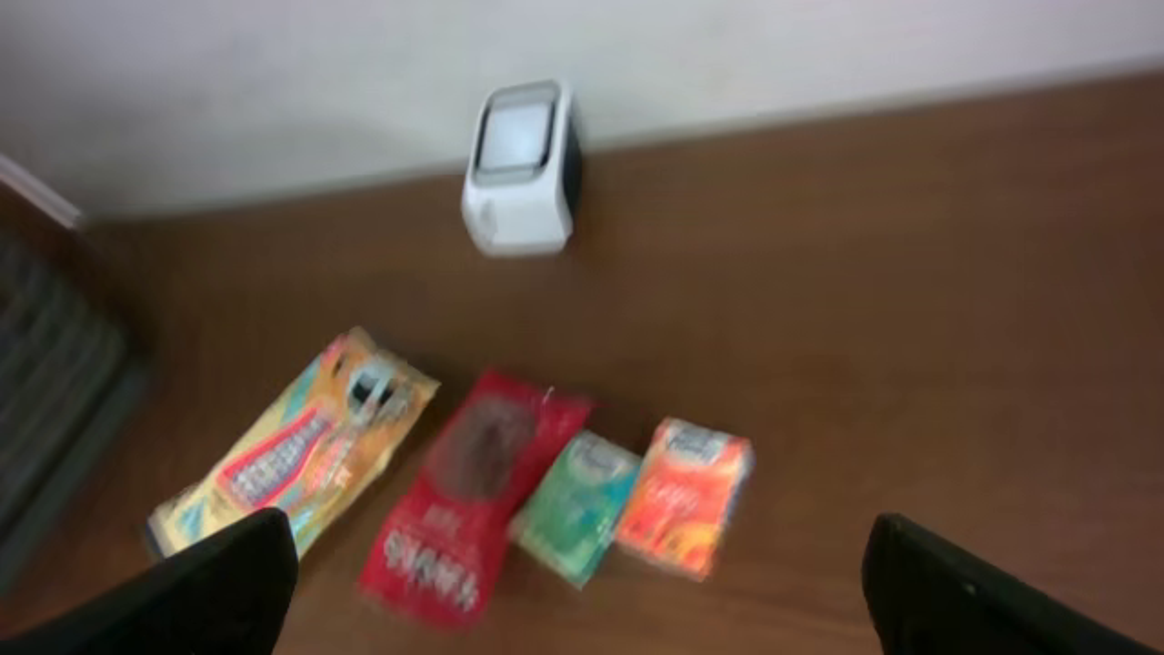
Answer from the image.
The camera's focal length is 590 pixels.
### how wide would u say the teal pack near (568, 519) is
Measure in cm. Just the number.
5.1

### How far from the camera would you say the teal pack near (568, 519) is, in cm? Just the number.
33.5

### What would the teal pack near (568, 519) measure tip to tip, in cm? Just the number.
7.7

